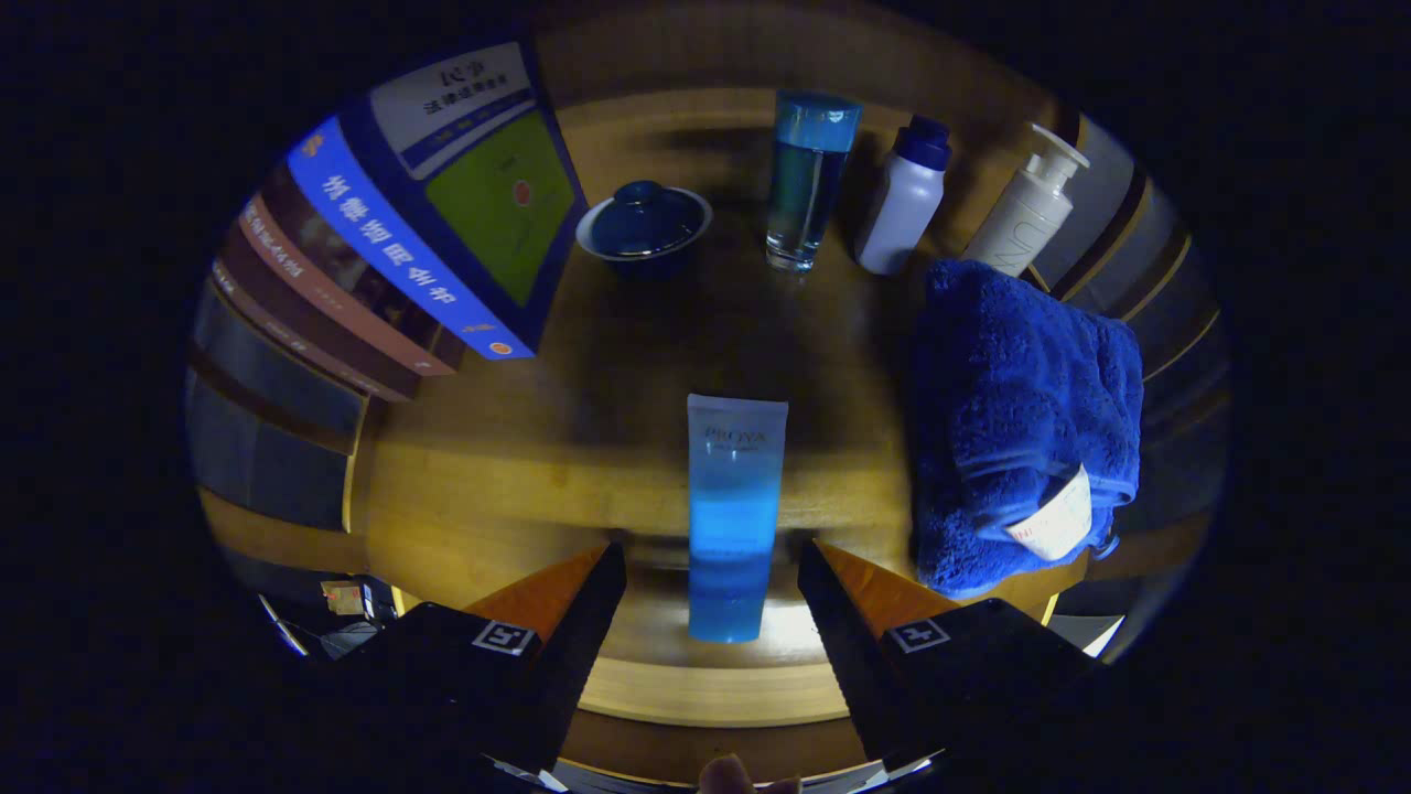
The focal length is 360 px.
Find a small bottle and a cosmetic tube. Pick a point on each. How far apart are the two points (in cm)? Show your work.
Small bottle: at (904, 204), depth ≈ 13.9 cm
Cosmetic tube: at (733, 513), depth ≈ 14.3 cm
Difference across the image ≈ 19.5 cm
Depth difference = 14.3 − 13.9 = 0.4 cm
Distance = √(difference across the image² + depth difference²) = √(19.5² + 0.4²) = 19.5 cm
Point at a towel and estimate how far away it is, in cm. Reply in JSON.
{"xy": [1020, 419], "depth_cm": 9.4}
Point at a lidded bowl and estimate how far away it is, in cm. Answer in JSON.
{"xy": [644, 226], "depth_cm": 16.1}
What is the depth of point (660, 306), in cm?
20.2
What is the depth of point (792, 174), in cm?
12.7
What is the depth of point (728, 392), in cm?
18.3
